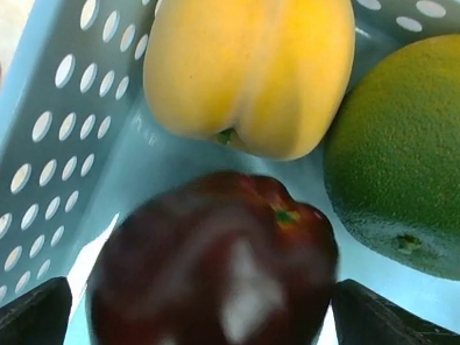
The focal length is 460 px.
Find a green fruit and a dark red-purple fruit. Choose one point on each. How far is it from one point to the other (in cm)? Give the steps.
Green fruit: pixel (455, 152), depth ≈ 10.9 cm
Dark red-purple fruit: pixel (211, 303), depth ≈ 11.5 cm
Difference in the image plane ≈ 7.0 cm
Depth difference = 11.5 - 10.9 = 0.6 cm
Distance = √(difference in the image plane² + depth difference²) = √(7.0² + 0.6²) = 7.0 cm
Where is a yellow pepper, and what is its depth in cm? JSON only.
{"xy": [246, 53], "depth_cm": 11.4}
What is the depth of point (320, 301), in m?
0.131
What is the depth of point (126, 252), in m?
0.129
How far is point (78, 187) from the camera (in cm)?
16.5
